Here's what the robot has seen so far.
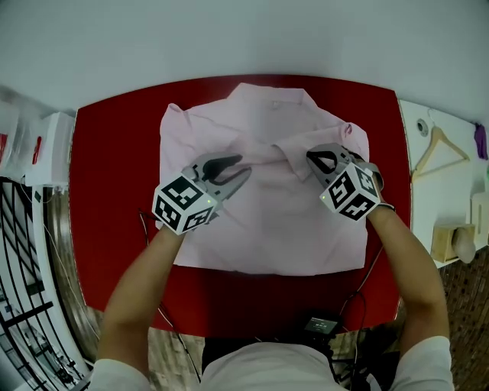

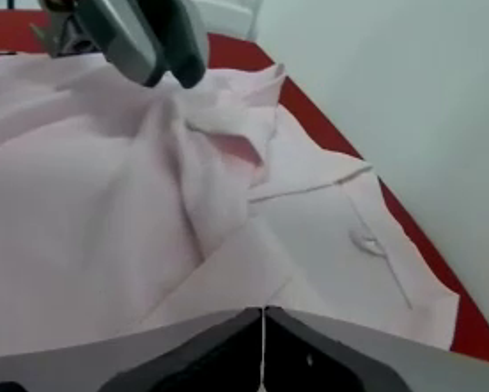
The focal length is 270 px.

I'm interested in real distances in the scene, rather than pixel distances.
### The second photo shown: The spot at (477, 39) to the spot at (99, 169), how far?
40.2 cm

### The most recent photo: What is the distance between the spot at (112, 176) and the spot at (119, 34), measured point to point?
10.6 cm

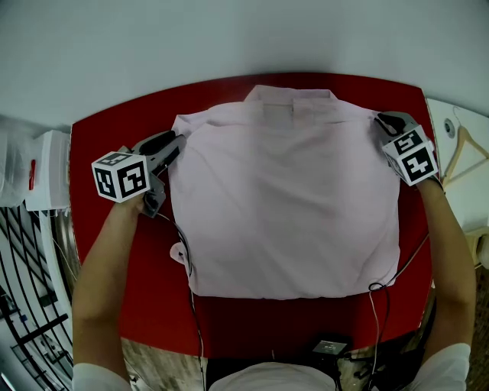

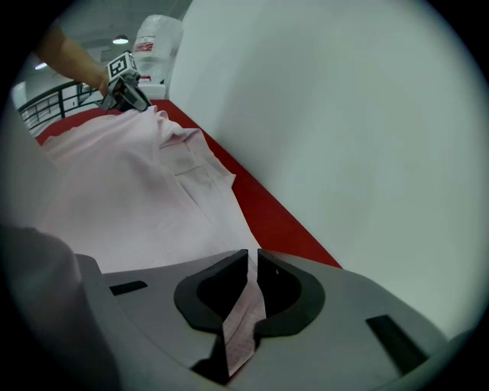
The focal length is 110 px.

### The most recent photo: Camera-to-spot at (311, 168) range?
16.3 cm

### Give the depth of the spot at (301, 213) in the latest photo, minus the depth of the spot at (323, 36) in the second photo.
-27.4 cm

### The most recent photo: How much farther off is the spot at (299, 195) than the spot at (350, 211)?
5.2 cm

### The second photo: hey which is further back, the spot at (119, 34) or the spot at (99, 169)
the spot at (99, 169)

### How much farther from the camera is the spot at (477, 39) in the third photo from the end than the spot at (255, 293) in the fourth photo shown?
9.9 cm

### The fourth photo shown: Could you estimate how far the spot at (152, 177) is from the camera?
14.3 cm

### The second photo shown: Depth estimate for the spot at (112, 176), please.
19.7 cm

